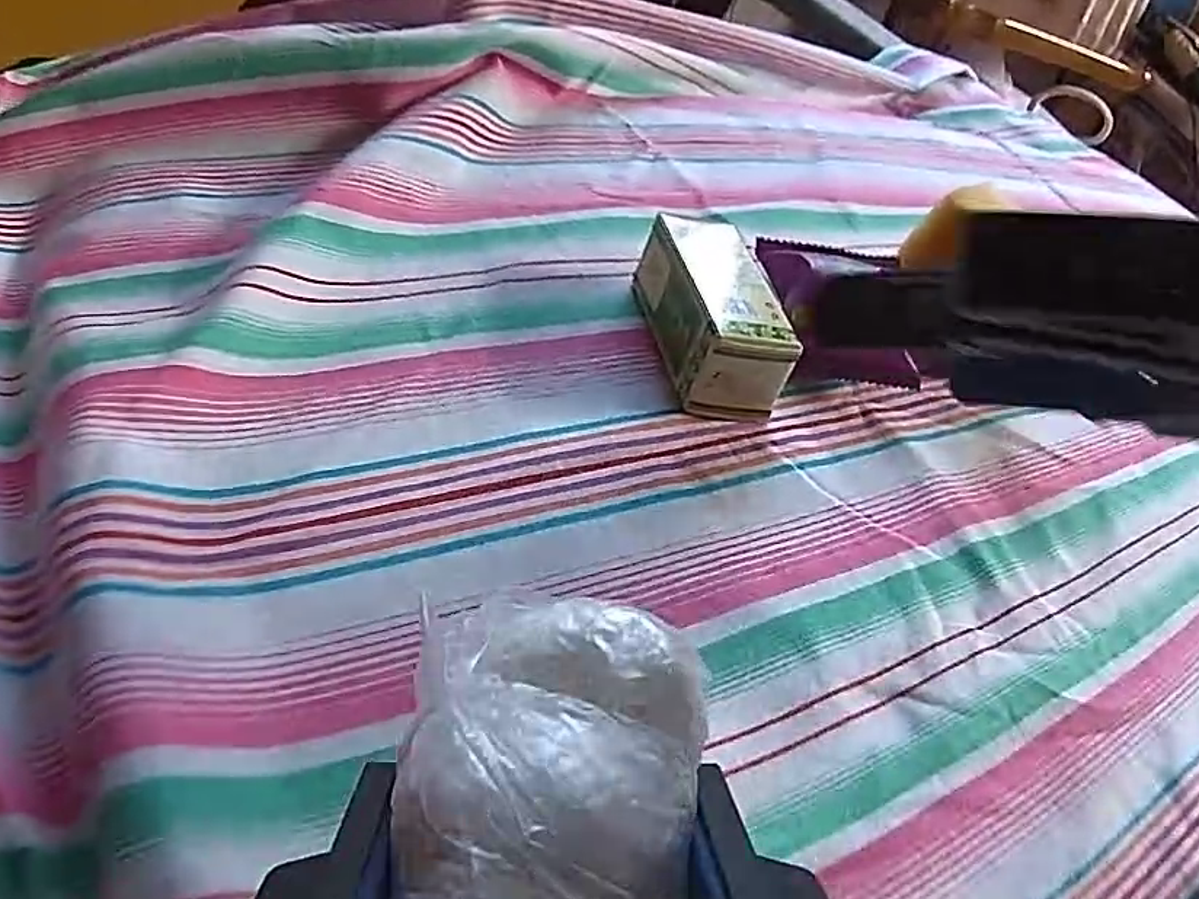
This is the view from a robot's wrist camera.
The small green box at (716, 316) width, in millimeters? The small green box at (716, 316): about 46 mm.
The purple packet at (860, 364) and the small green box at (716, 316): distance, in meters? It comes to 0.068 m.
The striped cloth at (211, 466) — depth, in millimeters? Depth: 229 mm.
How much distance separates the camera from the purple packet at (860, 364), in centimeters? It's 30.8 cm away.
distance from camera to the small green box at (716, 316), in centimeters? About 27.8 cm.
